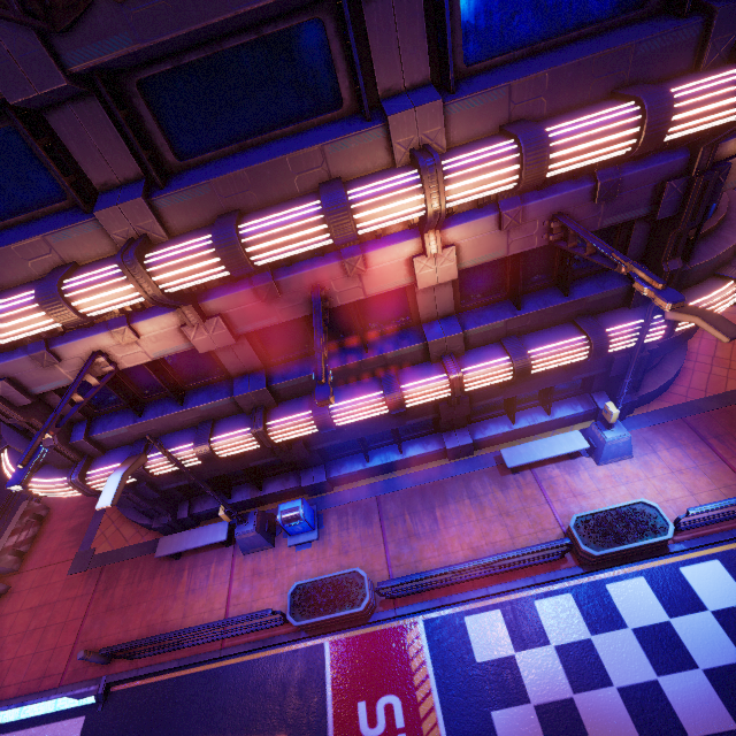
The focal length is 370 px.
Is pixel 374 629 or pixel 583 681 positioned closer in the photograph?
pixel 583 681

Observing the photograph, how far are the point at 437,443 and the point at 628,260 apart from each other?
804 centimetres

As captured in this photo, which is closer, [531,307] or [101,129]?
[101,129]

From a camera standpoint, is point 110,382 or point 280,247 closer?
point 280,247

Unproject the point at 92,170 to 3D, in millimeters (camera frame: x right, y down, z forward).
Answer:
(-4567, -3270, 6102)

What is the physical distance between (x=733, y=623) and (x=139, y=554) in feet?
55.3

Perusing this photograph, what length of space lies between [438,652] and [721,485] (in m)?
8.83

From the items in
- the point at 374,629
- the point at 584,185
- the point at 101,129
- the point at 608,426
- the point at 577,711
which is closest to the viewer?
the point at 101,129

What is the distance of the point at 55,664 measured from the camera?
1103 centimetres

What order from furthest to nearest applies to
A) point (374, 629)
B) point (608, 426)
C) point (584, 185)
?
1. point (608, 426)
2. point (374, 629)
3. point (584, 185)

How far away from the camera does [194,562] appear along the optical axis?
40.1ft

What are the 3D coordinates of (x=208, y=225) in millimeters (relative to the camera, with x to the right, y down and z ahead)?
(-2798, -2495, 6465)

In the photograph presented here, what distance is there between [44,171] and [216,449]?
6431 millimetres

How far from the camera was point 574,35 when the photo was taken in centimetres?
586

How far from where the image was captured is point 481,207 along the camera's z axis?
6977 mm

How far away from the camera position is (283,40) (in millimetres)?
5578

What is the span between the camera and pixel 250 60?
18.6ft

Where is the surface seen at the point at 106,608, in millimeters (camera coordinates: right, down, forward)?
(-8420, 7754, 11844)

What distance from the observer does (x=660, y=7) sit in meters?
5.78

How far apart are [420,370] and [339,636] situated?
7.49m

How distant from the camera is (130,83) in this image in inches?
218

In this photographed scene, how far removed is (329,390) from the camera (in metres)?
5.33

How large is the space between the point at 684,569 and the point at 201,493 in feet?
46.9
